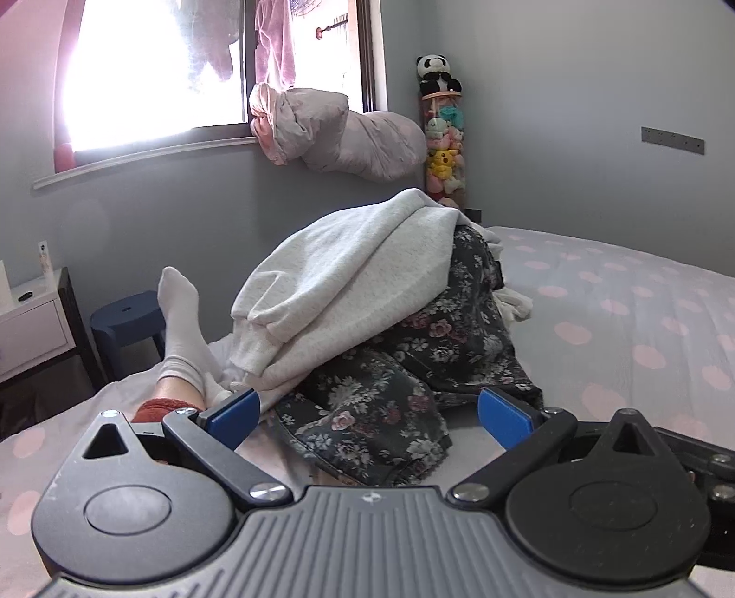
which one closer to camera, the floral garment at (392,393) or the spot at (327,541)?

spot at (327,541)

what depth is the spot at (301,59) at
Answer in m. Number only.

2.298

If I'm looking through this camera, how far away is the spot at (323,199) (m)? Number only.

1.718

